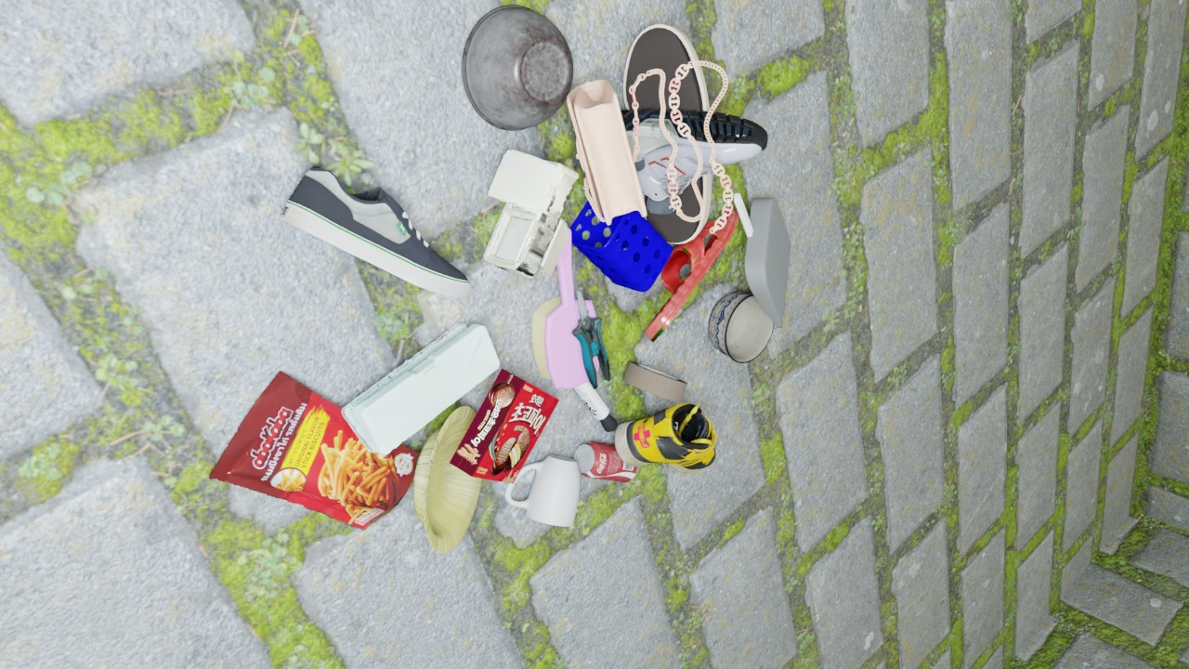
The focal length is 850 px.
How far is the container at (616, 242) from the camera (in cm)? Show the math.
Edges: (582, 208), (658, 277)
Real span across the view ≈ 14.0 cm
Span in the image = √((658 − 582)² + (277 − 208)²) = 103 px
Depth = focal length × real span ÷ span in the image = 850 × 14.0 ÷ 103 = 115.5 cm
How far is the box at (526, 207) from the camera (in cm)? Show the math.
Edges: (545, 159), (511, 271)
Real span across the view ≈ 13.7 cm
Span in the image = √((545 − 511)² + (271 − 159)²) = 117 px
Depth = focal length × real span ÷ span in the image = 850 × 13.7 ÷ 117 = 99.5 cm
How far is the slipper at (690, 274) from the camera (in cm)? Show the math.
Edges: (735, 210), (647, 336)
Real span across the view ≈ 22.5 cm
Span in the image = √((735 − 647)² + (336 − 210)²) = 154 px
Depth = focal length × real span ÷ span in the image = 850 × 22.5 ÷ 154 = 124.2 cm
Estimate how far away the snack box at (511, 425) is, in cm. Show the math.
Edges: (530, 383), (478, 478)
Real span across the view ≈ 14.1 cm
Span in the image = √((530 − 478)² + (478 − 383)²) = 108 px
Depth = focal length × real span ÷ span in the image = 850 × 14.1 ÷ 108 = 111.0 cm
